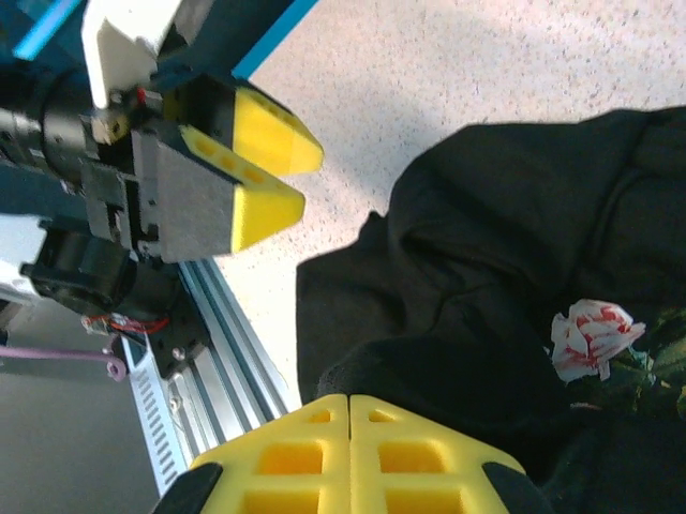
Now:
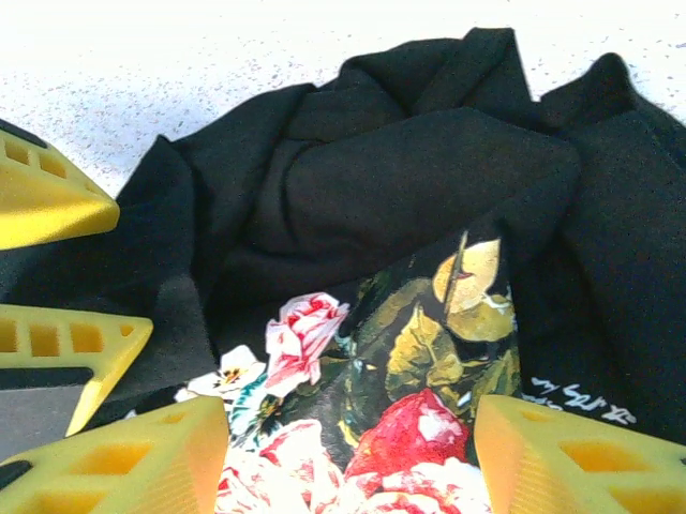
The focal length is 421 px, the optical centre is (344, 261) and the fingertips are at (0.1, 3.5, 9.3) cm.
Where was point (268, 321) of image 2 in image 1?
[556, 314]
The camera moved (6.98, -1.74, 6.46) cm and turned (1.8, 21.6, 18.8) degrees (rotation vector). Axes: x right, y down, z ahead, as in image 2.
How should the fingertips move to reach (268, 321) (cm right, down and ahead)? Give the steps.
Match in image 1: (556, 314)
Lens distortion: small
Without the rotation = (556, 314) rotated by (-1.8, -21.6, -18.8) degrees = (391, 281)
Disparity in x = 391 − 268 = 123 px
Pixels from centre = 391 − 344 = 47 px
Depth = (focal length × move right − pixels from centre × move ahead) / disparity = (421 × 6.98 − 47 × 6.46) / 123 = (2938.58 − 303.62) / 123 = 2634.96 / 123 = 21.4 cm
Right of the camera = (x − centre x) × depth / focal length = (268 − 344) × 21.4 / 421 = -3.9 cm
Down from the camera = (y − centre y) × depth / focal length = (321 − 261) × 21.4 / 421 = 3.0 cm
Offset = (right, down, depth) − fingertips = (-3.9, 3.0, 21.4) − (0.1, 3.5, 9.3) = (-4.0, -0.5, 12.1) cm
Between the fingers? no
